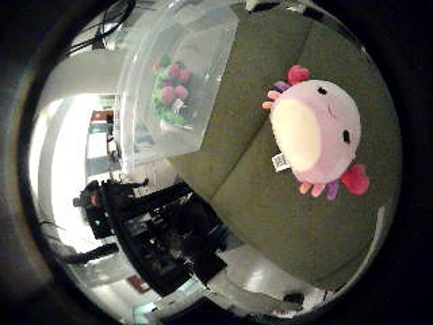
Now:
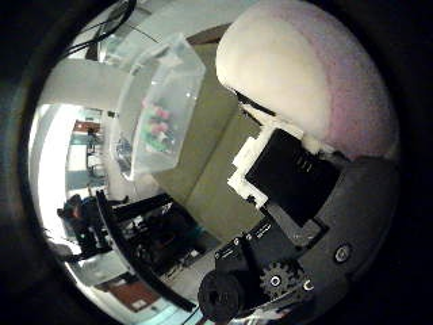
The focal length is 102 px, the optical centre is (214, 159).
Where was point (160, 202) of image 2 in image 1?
[179, 194]
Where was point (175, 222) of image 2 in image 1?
[194, 213]
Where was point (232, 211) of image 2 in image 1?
[279, 220]
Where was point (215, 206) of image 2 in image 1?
[256, 211]
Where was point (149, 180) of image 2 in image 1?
[169, 164]
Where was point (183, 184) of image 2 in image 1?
[209, 176]
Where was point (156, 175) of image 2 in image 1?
[174, 160]
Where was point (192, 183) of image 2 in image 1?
[224, 175]
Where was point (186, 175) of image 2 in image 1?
[214, 163]
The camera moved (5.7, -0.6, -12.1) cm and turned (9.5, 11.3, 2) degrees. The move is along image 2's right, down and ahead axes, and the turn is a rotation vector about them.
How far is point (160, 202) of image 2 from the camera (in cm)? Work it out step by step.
In image 1: (179, 194)
Lens distortion: too large to triangulate
Depth ≈ 44.7 cm
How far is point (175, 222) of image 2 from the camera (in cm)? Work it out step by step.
In image 1: (194, 213)
Lens distortion: too large to triangulate
Depth ≈ 56.2 cm
